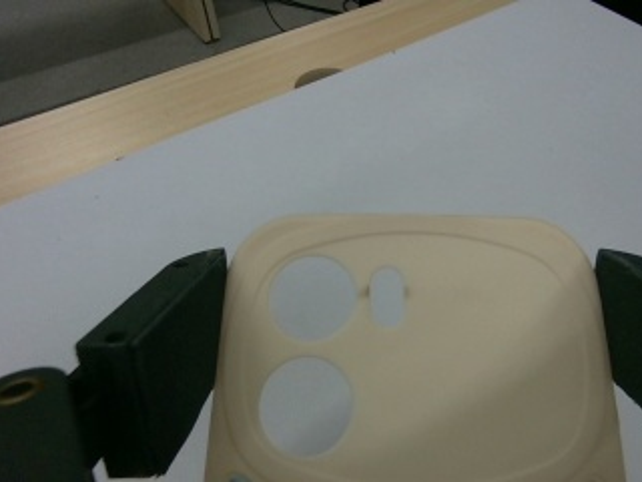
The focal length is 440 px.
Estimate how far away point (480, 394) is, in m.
0.083
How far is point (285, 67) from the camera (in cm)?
34.5
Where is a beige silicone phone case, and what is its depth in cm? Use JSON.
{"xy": [446, 386], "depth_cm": 8.3}
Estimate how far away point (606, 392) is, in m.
0.083
